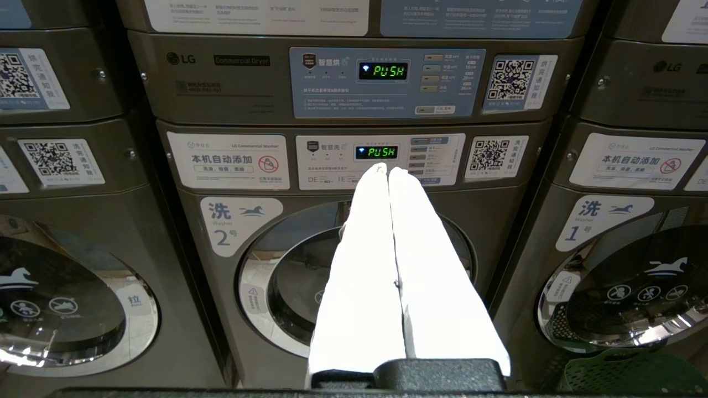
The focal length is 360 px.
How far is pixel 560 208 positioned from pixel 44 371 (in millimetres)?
1238

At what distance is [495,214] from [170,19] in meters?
0.641

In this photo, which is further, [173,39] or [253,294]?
[253,294]

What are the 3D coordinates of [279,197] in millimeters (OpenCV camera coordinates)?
(-134, -11, 646)

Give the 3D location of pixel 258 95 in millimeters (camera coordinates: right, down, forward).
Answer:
(-141, -159, 530)

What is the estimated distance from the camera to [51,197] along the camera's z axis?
619 mm

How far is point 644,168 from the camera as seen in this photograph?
2.111 ft

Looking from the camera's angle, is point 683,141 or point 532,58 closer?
point 532,58

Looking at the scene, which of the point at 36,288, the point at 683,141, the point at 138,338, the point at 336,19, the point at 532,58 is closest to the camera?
the point at 336,19

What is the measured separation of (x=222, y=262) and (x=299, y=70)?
0.430 metres

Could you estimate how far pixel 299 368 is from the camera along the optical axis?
38.62 inches

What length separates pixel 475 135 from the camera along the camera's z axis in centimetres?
60.7

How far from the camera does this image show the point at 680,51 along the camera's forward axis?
52.4cm

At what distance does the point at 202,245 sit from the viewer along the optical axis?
71.7 cm

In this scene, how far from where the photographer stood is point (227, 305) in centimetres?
83.2

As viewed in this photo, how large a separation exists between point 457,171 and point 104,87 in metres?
0.579

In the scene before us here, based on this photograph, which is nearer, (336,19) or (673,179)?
(336,19)

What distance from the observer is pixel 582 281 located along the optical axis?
83.1 cm

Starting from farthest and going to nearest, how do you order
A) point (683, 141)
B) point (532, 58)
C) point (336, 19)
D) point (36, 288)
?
point (36, 288) > point (683, 141) > point (532, 58) > point (336, 19)

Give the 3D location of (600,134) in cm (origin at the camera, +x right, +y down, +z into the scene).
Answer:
(41.7, -11.8, 61.4)

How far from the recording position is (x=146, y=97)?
601 mm

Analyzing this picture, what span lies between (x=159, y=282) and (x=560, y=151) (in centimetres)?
85.1

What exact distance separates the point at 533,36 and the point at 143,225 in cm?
73.7
